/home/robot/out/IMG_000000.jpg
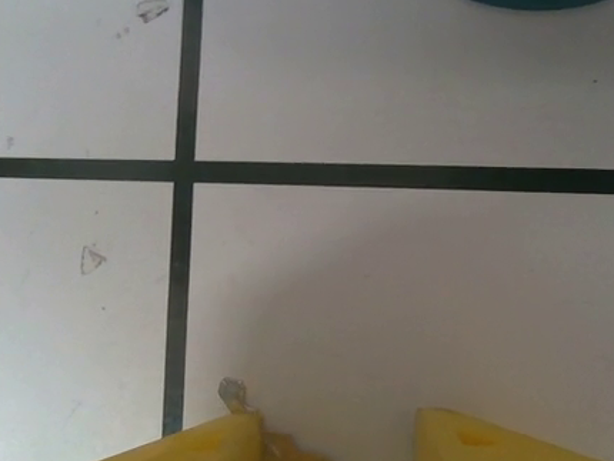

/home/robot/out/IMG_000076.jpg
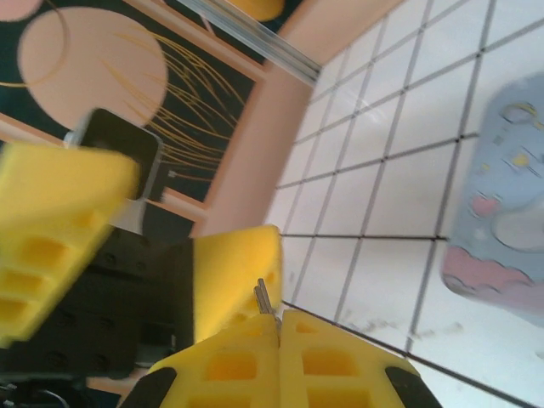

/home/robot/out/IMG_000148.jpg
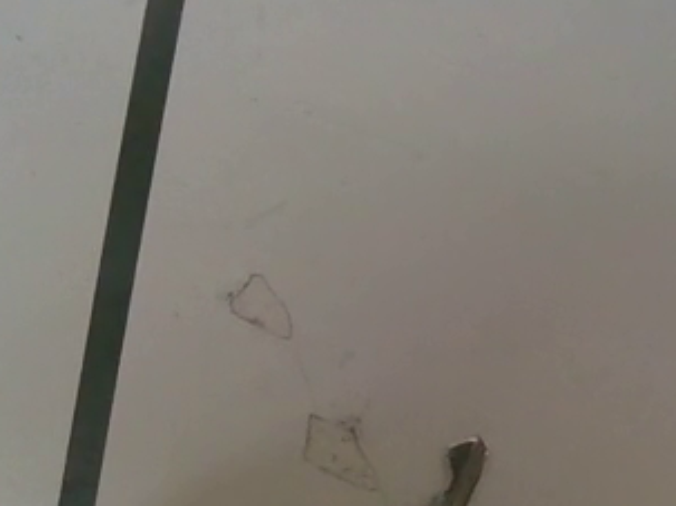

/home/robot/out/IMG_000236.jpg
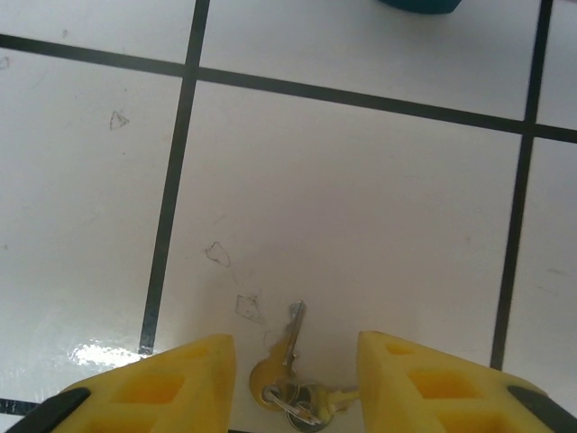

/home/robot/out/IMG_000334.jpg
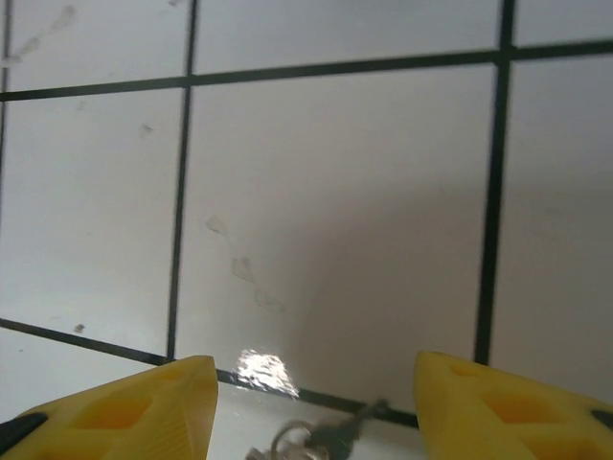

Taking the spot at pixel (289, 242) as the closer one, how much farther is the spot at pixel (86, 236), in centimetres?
3.0 cm.
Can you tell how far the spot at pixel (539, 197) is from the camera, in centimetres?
9.5 cm.
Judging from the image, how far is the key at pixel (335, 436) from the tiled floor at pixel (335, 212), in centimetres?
6.7 cm.
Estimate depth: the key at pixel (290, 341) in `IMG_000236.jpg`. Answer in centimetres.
10.0 cm.
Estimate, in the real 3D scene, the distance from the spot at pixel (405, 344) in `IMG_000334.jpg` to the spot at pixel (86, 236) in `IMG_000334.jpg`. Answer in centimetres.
12.6 cm.
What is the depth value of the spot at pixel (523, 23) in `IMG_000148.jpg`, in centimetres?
9.6 cm.
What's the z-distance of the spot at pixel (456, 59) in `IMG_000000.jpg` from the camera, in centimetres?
9.3 cm.
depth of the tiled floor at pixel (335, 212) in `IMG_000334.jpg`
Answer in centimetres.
11.3 cm.
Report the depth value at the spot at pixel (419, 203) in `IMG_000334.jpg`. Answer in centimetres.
10.5 cm.
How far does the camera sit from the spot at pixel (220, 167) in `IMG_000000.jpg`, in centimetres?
10.2 cm.
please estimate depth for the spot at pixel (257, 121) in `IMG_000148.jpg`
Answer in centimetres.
9.7 cm.
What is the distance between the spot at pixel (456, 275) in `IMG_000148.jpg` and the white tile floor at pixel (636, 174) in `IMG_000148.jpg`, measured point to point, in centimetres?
2.2 cm.
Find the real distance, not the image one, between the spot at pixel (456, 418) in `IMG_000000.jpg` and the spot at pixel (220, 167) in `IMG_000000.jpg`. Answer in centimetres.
5.8 cm.
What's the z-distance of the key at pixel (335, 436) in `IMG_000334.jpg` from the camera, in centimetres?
11.2 cm.
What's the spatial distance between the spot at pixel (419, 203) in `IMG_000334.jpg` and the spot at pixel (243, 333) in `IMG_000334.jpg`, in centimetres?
6.8 cm.
